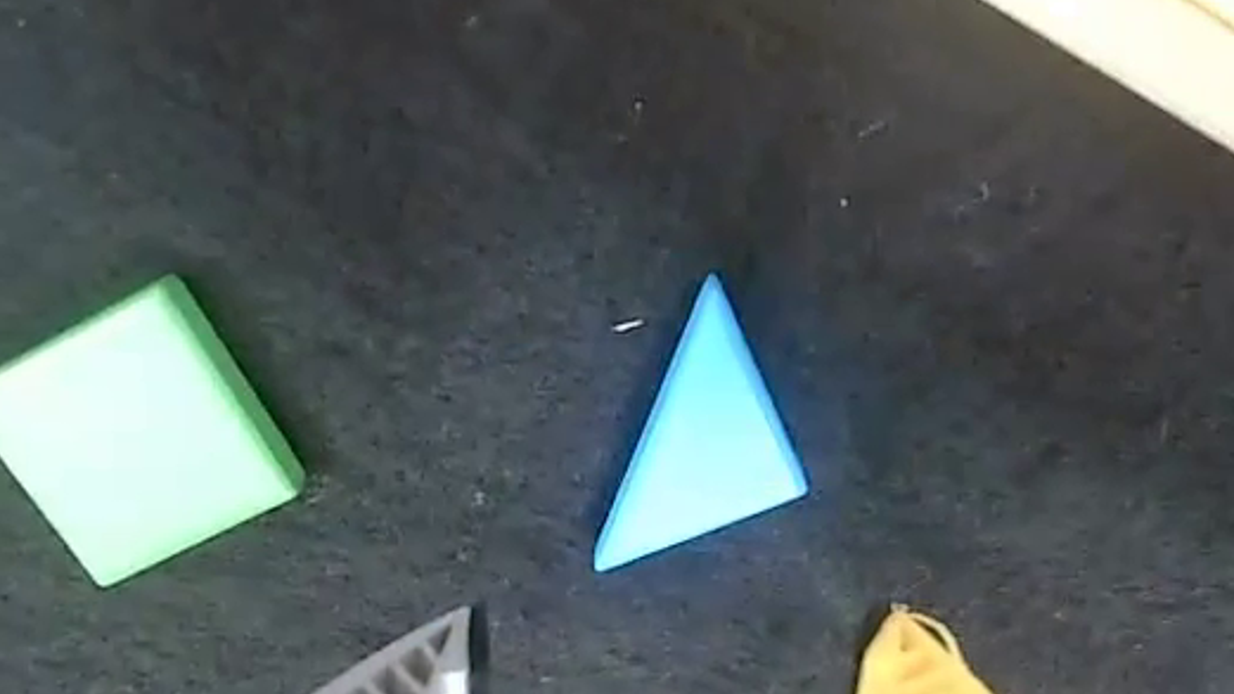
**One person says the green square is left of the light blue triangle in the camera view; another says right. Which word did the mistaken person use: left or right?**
right

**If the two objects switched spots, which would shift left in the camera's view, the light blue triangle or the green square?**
the light blue triangle

